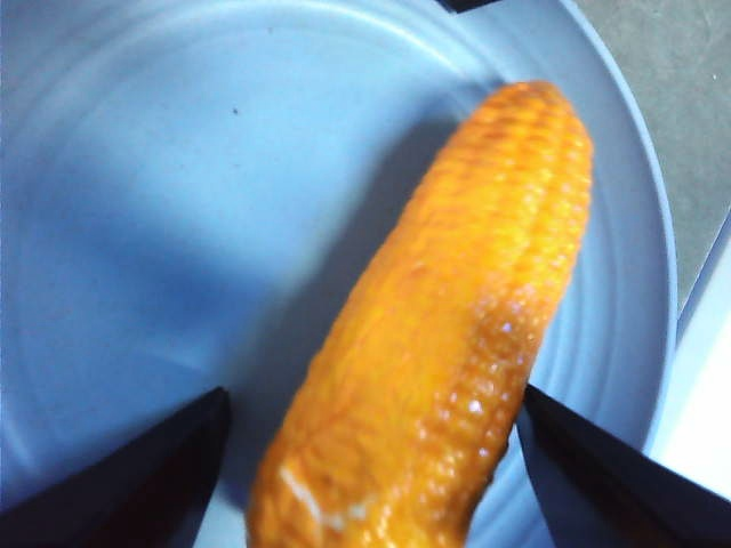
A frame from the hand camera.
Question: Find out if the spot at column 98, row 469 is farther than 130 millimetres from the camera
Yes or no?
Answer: No.

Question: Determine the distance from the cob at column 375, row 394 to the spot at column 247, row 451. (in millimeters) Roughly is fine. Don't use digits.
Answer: Fifty-one millimetres.

